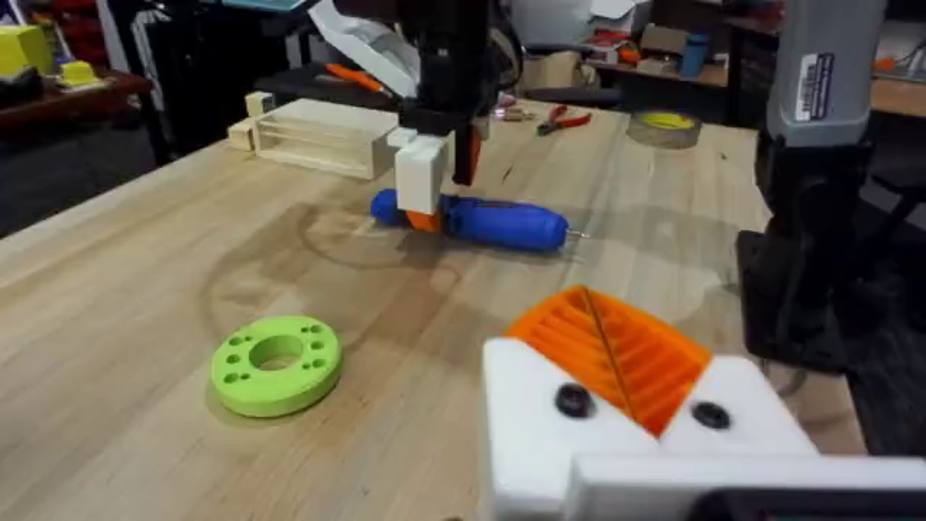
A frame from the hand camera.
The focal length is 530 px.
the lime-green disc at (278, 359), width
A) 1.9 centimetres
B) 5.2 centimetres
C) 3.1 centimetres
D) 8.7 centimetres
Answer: D) 8.7 centimetres
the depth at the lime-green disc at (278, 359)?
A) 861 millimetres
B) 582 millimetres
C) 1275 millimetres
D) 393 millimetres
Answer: D) 393 millimetres
